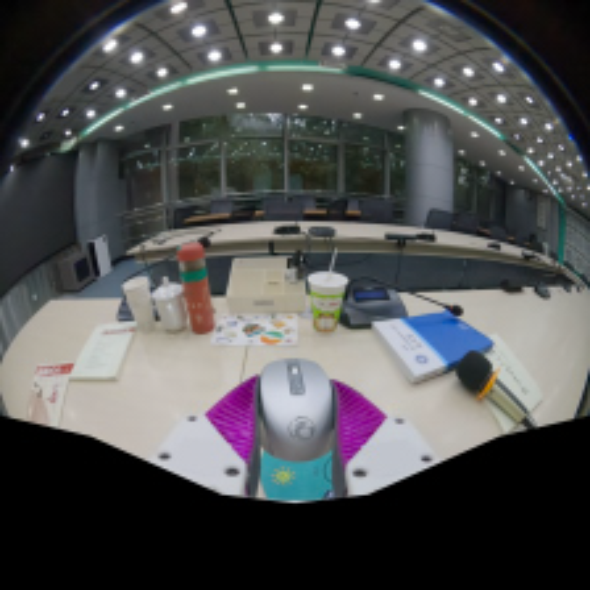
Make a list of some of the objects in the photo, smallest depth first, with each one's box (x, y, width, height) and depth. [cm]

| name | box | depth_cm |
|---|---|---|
| teal mouse pad | [261, 450, 71, 50] | 22.9 |
| blue and white book | [371, 311, 122, 71] | 45.1 |
| red thermos bottle | [176, 242, 37, 93] | 47.8 |
| white paper cup | [121, 277, 34, 55] | 48.8 |
| white paper cup | [308, 271, 40, 61] | 49.6 |
| colorful sticker sheet | [211, 313, 87, 32] | 58.1 |
| beige box | [227, 255, 79, 58] | 66.0 |

